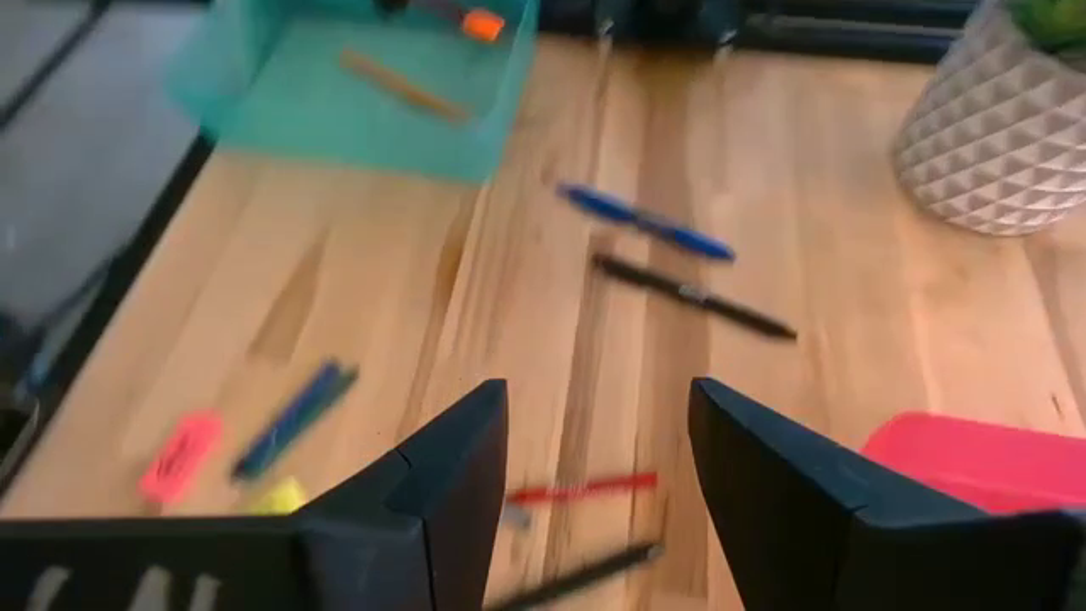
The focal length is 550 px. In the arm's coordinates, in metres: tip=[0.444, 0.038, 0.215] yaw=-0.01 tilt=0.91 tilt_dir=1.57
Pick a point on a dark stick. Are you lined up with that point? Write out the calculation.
Dark stick: pixel (569, 582)
Spot straight below the gripper: (578, 554)
Error right in the image: about -0.005 m
Error up in the image: about -0.014 m
Image right, in the arm's axes = (cos(yaw), sin(yaw)) = (cos(-0.01), sin(-0.01)) = (1.000, -0.010)
Image up, in the arm's axes = (-sin(yaw), cos(yaw)) = (0.010, 1.000)
Move = error right * image right + error up * image up = -0.005 * (1.000, -0.010) + (-0.014) * (0.010, 1.000) = (-0.005, -0.014) m
Goal = tip + move = (0.444, 0.038) + (-0.005, -0.014) = (0.439, 0.024) m
Length of the move = sqrt((-0.005)^2 + (-0.014)^2) = 0.015 m
Lined up (within 0.02 m)? 0.015 < 0.02, so yes
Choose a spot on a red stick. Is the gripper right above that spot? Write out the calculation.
Red stick: pixel (586, 489)
Spot straight below the gripper: (578, 554)
Error right in the image: about 0.006 m
Error up in the image: about 0.035 m
Image right, in the arm's axes = (cos(yaw), sin(yaw)) = (cos(-0.01), sin(-0.01)) = (1.000, -0.010)
Image up, in the arm's axes = (-sin(yaw), cos(yaw)) = (0.010, 1.000)
Move = error right * image right + error up * image up = 0.006 * (1.000, -0.010) + 0.035 * (0.010, 1.000) = (0.006, 0.035) m
Goal = tip + move = (0.444, 0.038) + (0.006, 0.035) = (0.450, 0.073) m
Length of the move = sqrt(0.006^2 + 0.035^2) = 0.036 m
Lined up (within 0.02 m)? 0.036 >= 0.02, so no
